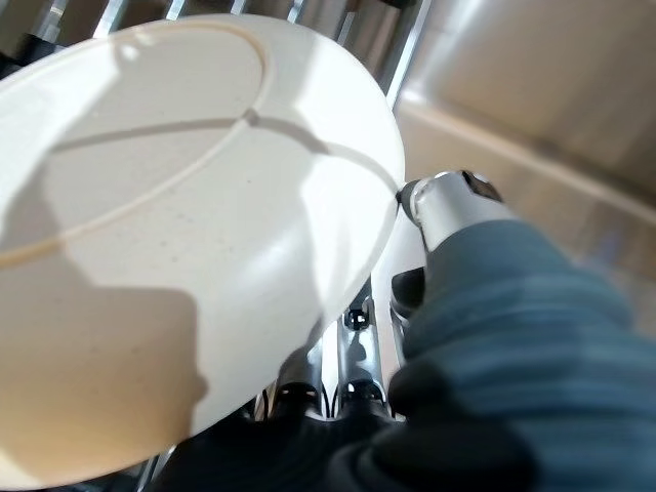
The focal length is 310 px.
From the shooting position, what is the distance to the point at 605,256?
422 mm

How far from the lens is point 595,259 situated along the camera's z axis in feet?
1.38

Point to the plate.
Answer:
(153,255)
